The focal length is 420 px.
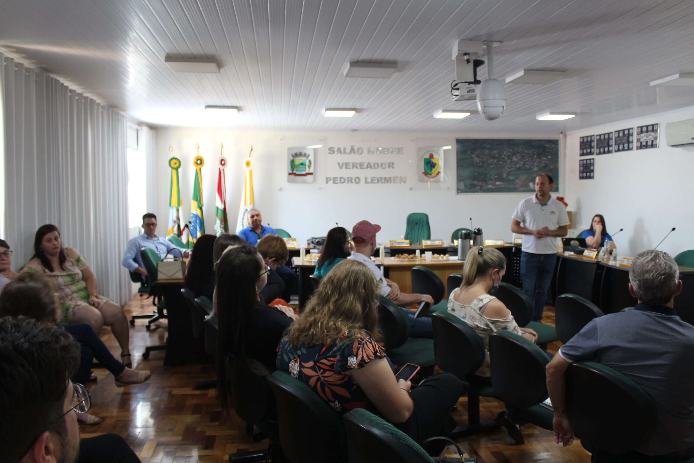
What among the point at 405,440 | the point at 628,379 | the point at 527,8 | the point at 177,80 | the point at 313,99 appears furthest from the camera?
the point at 313,99

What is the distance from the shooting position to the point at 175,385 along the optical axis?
10.7 ft

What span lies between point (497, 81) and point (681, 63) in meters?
2.23

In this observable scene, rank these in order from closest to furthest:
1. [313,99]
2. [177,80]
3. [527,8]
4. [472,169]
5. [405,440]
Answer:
[405,440]
[527,8]
[177,80]
[313,99]
[472,169]

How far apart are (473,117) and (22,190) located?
6.17m

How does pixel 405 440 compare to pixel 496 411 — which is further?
pixel 496 411

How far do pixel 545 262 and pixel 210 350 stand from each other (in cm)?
361

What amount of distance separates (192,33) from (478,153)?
6.71 metres

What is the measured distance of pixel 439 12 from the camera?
3.00 metres

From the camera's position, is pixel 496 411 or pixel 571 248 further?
pixel 571 248

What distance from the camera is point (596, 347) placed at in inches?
59.8

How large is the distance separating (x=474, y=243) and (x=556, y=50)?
2.52 meters

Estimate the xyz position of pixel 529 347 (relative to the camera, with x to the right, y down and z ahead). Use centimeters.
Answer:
(76, 48, 176)

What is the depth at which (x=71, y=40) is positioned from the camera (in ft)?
11.4

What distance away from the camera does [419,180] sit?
8.74m

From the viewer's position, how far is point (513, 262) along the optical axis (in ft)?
20.5

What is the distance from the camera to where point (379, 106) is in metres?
6.15

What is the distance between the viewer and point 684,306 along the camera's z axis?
4.07 metres

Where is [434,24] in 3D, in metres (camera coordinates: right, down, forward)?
(0.67, -1.57, 3.21)

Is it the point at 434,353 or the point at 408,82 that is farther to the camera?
the point at 408,82

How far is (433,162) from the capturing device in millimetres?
8727

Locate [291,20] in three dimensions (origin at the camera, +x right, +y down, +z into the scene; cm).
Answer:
(-41, -156, 313)

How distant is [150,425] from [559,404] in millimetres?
2351
